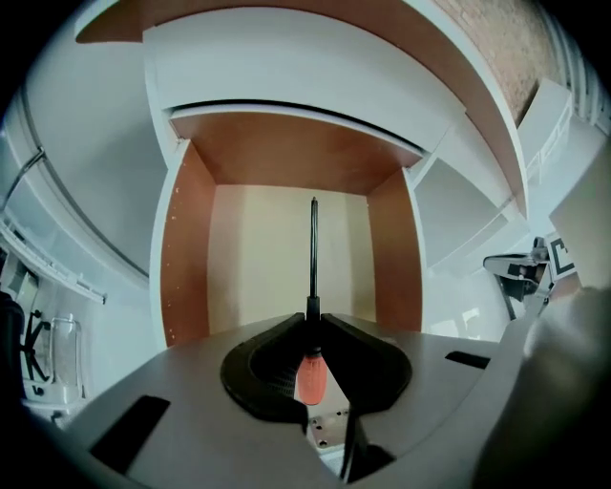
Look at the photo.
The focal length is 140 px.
Which of the surface at (310,109) and the surface at (288,295) is at the greater distance from the camera? surface at (288,295)
Can you tell how far the surface at (387,284) is from the camera (m)? Digits only. 0.208
What's the spatial distance between the surface at (310,109) and the surface at (288,295) (m)? Digits only. 0.225
